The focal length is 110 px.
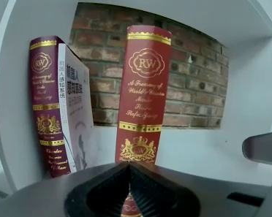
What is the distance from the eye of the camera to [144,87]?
10.7cm

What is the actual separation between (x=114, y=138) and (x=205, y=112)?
0.48 meters

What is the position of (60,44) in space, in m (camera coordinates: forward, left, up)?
(0.120, 0.104, 0.091)

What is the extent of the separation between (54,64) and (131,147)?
156 mm

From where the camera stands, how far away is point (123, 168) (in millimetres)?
95

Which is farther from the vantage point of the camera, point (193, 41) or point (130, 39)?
point (193, 41)

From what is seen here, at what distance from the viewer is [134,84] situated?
108mm

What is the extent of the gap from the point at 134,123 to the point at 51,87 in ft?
0.43

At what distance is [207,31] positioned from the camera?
1.242 ft

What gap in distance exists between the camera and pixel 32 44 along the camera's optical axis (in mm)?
114

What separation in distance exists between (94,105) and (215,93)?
2.037 feet

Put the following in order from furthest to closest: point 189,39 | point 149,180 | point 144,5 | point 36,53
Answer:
point 189,39 > point 144,5 > point 36,53 > point 149,180

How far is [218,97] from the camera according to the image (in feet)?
1.81

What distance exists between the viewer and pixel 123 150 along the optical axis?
0.394 feet

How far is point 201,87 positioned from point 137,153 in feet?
1.74

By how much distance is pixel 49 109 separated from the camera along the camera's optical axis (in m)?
0.14

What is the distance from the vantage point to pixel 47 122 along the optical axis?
0.14 meters

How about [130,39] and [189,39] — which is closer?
[130,39]

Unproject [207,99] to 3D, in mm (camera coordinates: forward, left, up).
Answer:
(533, -380, 44)

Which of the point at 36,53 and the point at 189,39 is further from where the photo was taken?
the point at 189,39

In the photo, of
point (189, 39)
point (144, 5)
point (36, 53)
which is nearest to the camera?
point (36, 53)

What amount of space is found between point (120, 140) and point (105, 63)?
353 mm

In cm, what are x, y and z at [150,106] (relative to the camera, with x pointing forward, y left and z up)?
(11.2, -1.4, 0.2)
